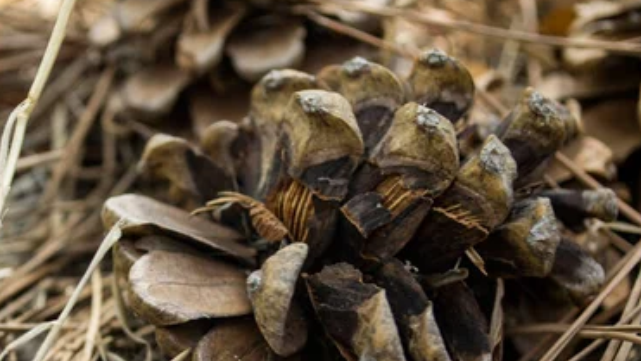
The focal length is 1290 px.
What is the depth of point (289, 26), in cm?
25.1
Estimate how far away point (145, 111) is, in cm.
25.2
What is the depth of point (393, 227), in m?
0.20
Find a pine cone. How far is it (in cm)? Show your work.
Location: (349, 251)
Edge pixels: (145, 320), (612, 199)
Size in the image = √((612 − 145)² + (320 − 199)²) = 482 px
Real size ≈ 7.6 cm
Depth = focal length × real size ÷ size in the image = 1290 × 7.6 ÷ 482 = 20.3 cm
